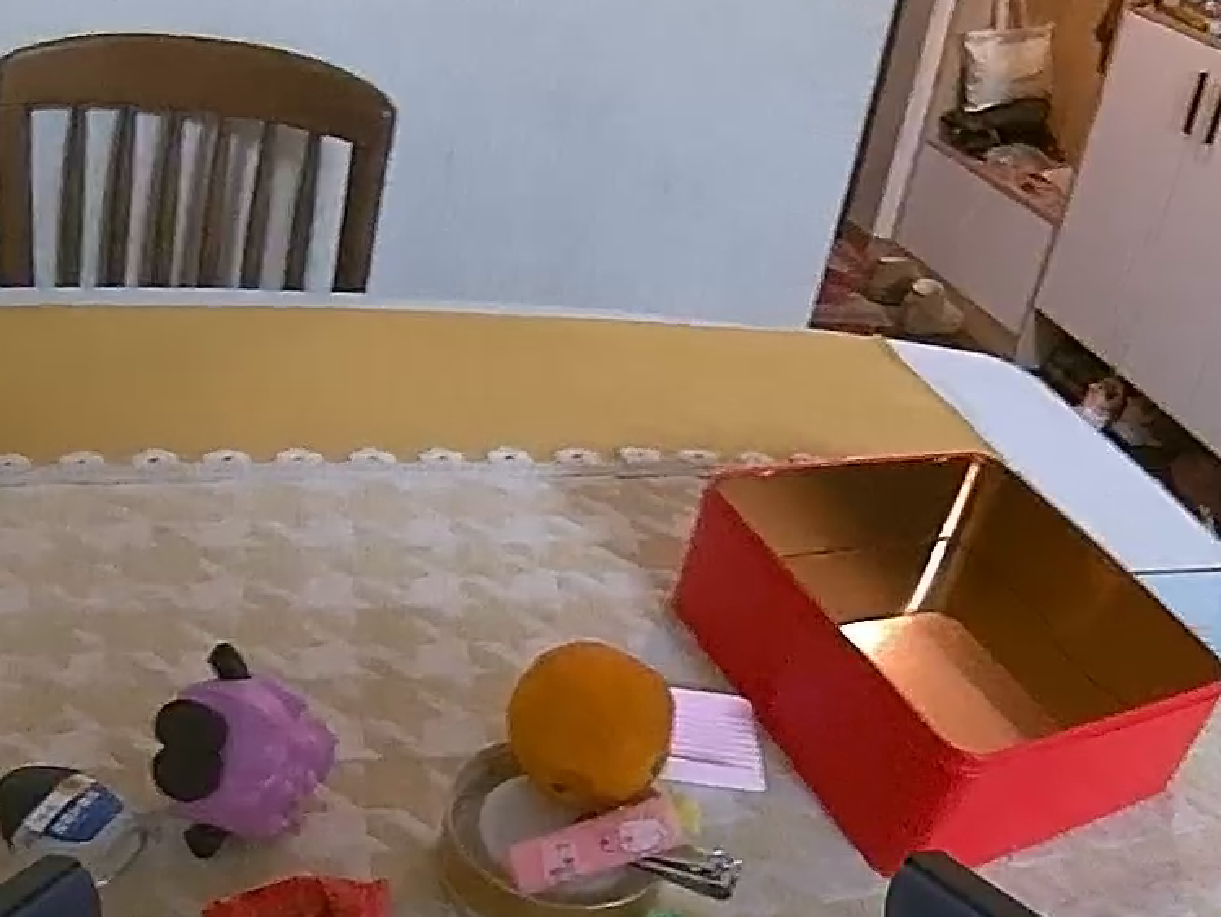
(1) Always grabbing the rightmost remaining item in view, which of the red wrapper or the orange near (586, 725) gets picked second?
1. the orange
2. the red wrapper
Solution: 2
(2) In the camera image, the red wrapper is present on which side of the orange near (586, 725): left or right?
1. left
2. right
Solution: 1
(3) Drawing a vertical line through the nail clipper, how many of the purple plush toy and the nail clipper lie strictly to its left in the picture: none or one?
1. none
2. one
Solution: 2
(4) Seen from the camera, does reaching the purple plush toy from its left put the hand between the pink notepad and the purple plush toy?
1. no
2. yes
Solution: 1
